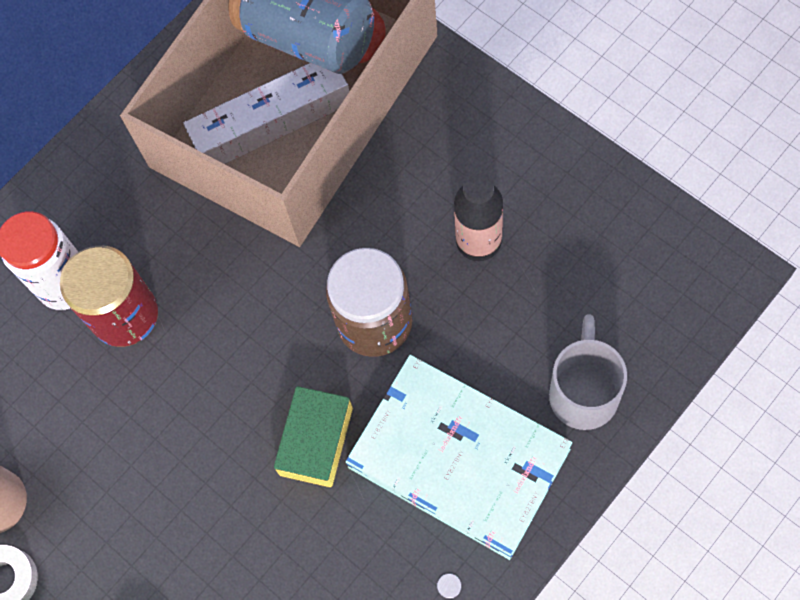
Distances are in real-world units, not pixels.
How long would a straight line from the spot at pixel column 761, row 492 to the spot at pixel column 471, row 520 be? Roughly 2.9 feet in a straight line.
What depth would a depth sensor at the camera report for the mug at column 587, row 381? Approximately 4.2 feet.
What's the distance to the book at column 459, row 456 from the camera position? Approximately 4.0 feet.
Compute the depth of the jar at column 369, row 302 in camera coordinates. I'd say 3.9 feet.
